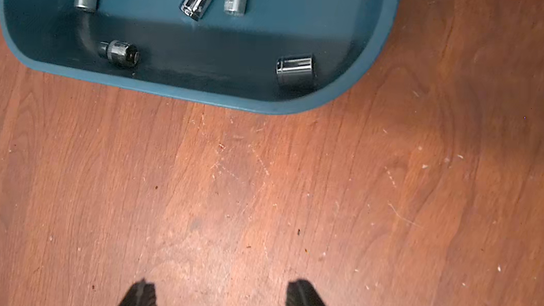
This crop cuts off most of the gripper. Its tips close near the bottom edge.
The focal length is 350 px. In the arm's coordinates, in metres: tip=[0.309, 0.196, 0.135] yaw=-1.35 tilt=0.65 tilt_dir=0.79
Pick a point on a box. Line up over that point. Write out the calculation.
Box: pixel (199, 95)
Going straight down, the gripper lands at: (305, 213)
Error right in the image ≈ -0.040 m
Error up in the image ≈ 0.061 m
Image right, in the arm's axes = (cos(yaw), sin(yaw)) = (cos(-1.35), sin(-1.35)) = (0.219, -0.976)
Image up, in the arm's axes = (-sin(yaw), cos(yaw)) = (0.976, 0.219)
Move = error right * image right + error up * image up = -0.040 * (0.219, -0.976) + 0.061 * (0.976, 0.219) = (0.051, 0.052) m
Goal = tip + move = (0.309, 0.196) + (0.051, 0.052) = (0.360, 0.248) m
Length of the move = sqrt(0.051^2 + 0.052^2) = 0.073 m
Lined up to begin with (within 0.02 m)? 0.073 >= 0.02, so no
